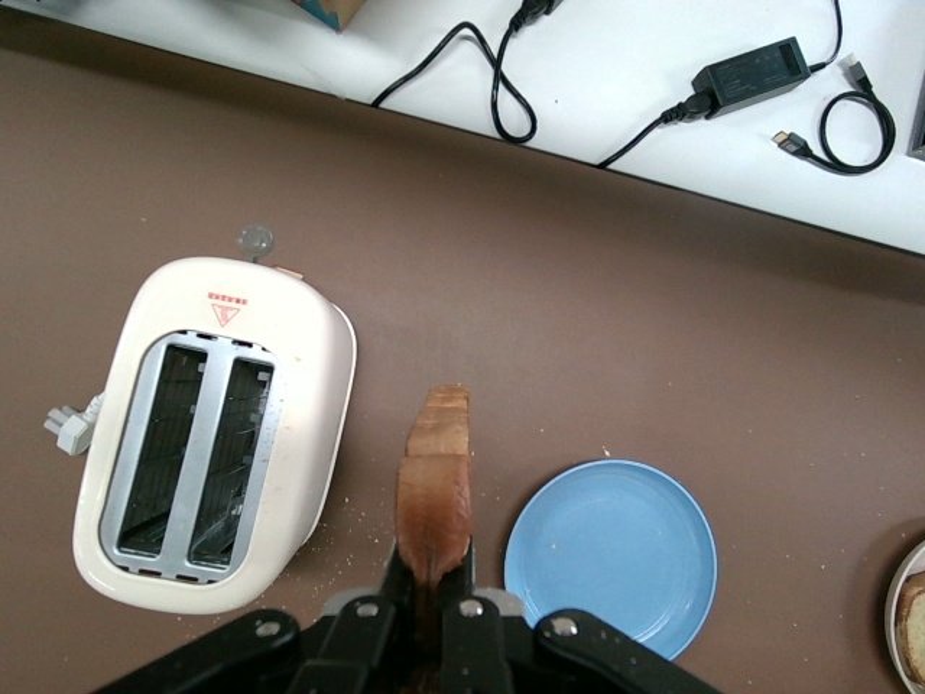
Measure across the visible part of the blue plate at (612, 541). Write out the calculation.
True span: about 19.5 cm
Opposite edges: (515, 526), (716, 576)
Apparent span = sqrt((716 - 515)^2 + (576 - 526)^2) = 207 px
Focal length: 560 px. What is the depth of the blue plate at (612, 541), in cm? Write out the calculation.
Depth = focal length * true span / apparent span = 560 * 19.5 / 207 = 52.8 cm
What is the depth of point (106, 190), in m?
0.497
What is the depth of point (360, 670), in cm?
9.1
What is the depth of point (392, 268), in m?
0.523
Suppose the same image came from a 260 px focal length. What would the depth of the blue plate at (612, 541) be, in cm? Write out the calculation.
Depth = focal length * true span / apparent span = 260 * 19.5 / 207 = 24.5 cm
